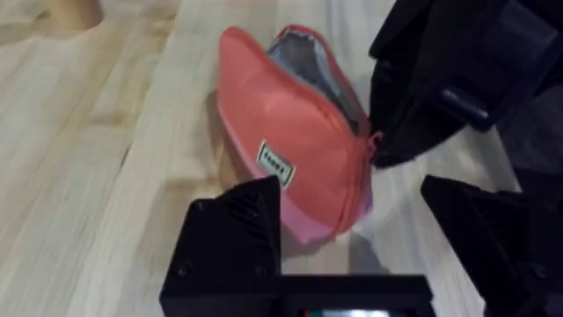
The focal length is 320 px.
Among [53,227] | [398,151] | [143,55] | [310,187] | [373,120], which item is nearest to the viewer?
[398,151]

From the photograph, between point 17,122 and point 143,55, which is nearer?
point 17,122

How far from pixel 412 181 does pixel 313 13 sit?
0.305m

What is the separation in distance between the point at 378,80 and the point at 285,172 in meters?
0.091

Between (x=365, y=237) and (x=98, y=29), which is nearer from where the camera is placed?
(x=365, y=237)

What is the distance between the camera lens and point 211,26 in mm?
438

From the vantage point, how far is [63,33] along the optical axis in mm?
382

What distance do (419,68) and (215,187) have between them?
0.222m

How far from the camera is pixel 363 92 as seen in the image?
1.395ft

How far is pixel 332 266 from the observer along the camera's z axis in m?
0.291

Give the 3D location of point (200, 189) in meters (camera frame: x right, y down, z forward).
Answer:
(-0.076, 0.027, 0.307)

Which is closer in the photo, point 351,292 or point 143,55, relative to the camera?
point 351,292

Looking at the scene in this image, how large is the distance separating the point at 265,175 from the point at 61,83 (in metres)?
0.270

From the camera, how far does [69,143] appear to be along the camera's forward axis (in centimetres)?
30.7

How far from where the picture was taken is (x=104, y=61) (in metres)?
0.371

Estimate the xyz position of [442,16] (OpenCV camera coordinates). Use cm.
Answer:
(6.8, -6.1, 13.4)

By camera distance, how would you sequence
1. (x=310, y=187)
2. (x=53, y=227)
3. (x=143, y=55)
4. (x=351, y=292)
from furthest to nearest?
(x=143, y=55), (x=53, y=227), (x=310, y=187), (x=351, y=292)

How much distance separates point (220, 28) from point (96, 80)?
0.577 ft

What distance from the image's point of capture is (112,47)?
38.4 centimetres

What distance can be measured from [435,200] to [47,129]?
1.124 feet

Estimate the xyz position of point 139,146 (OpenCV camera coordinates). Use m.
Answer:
(-0.139, -0.015, 0.319)

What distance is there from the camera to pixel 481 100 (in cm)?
12.6

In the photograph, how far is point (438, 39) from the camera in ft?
0.431
